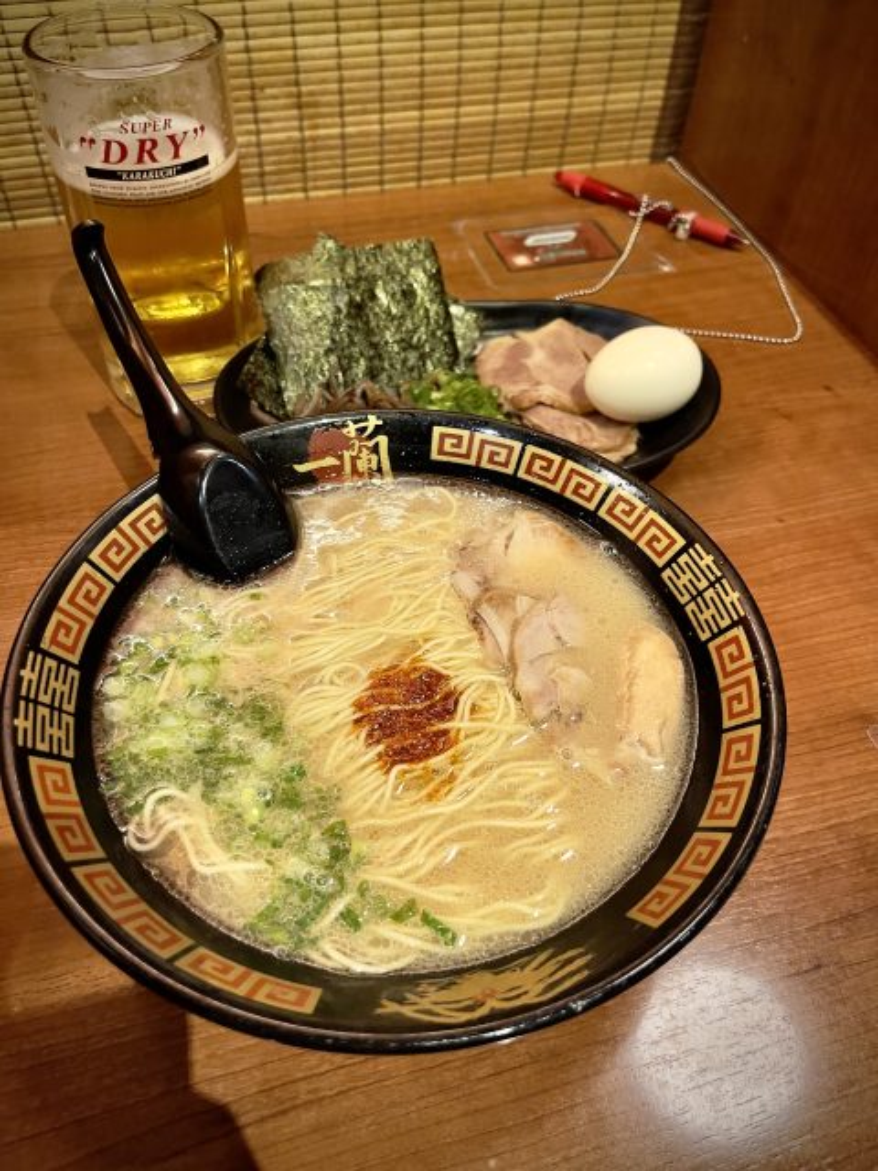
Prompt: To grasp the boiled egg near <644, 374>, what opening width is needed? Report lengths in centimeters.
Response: 4.4cm wide.

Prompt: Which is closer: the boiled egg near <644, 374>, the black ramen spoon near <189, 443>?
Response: The black ramen spoon sits closer.

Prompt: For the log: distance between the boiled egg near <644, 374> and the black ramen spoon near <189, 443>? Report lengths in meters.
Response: That's roughly 0.172m.

